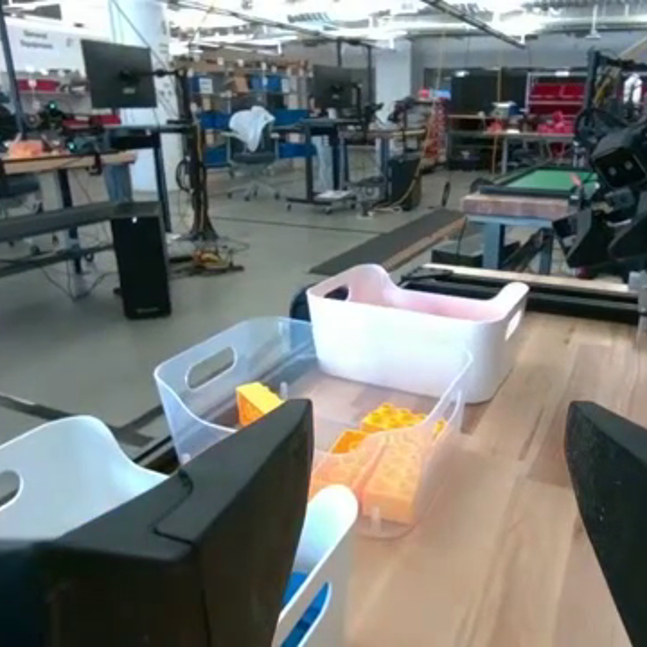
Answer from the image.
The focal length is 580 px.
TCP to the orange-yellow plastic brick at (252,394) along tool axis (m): 0.307
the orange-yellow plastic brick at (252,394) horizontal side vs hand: left
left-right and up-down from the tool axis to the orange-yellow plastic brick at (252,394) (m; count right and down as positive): -0.123, 0.145
